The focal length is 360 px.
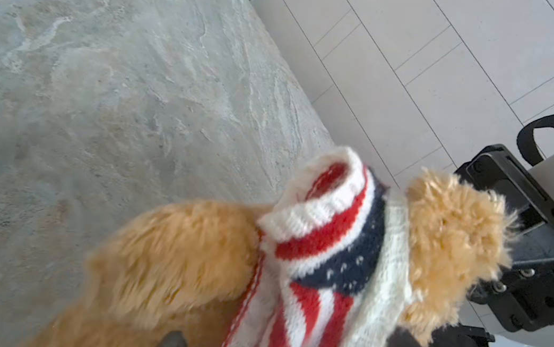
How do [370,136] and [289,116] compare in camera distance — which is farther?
[370,136]

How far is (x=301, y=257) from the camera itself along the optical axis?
126 mm

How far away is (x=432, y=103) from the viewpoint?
2.316ft

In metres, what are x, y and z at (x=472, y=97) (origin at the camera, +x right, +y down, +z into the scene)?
(0.377, -0.137, 0.666)

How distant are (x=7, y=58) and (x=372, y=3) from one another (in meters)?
0.642

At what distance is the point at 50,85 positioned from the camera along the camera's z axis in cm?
38.5

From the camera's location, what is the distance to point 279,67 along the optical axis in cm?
75.7

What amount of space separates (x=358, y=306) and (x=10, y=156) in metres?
0.338

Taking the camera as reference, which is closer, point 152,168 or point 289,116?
point 152,168

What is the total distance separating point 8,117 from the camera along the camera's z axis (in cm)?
34.2

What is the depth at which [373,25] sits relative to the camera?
73.6 centimetres

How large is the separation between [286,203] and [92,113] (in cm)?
34.8

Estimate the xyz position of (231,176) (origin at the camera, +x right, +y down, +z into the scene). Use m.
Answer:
(-0.065, 0.003, 0.508)

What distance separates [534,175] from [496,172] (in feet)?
0.083

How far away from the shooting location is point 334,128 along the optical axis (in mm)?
839

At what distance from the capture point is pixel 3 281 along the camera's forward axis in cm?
28.8

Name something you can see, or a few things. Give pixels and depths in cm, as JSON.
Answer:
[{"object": "hanging sweater", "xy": [323, 288], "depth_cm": 13.0}]

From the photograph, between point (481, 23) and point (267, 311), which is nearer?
point (267, 311)
